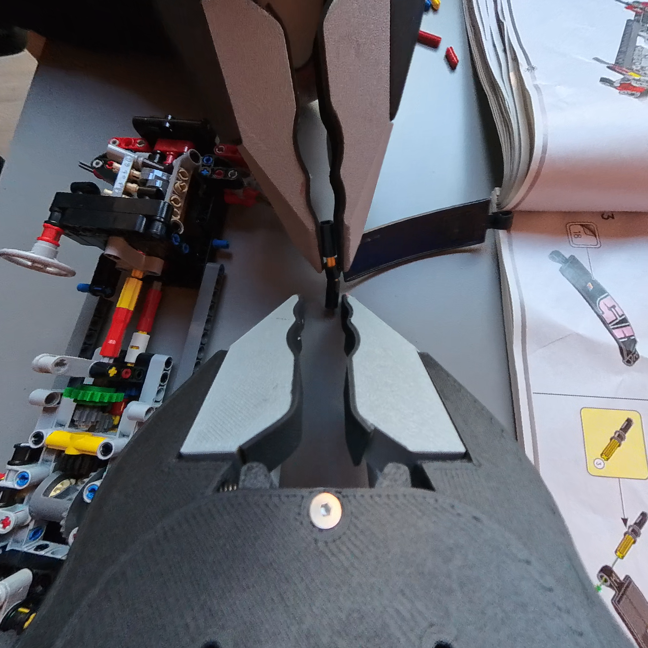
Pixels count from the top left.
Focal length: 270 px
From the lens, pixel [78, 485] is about 0.124 meters away.
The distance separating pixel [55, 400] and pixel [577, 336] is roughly 0.257 meters.
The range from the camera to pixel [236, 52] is 0.095 meters.
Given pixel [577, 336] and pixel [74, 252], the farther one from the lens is pixel [74, 252].
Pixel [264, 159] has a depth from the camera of 0.109 meters.
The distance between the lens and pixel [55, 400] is 0.129 meters.
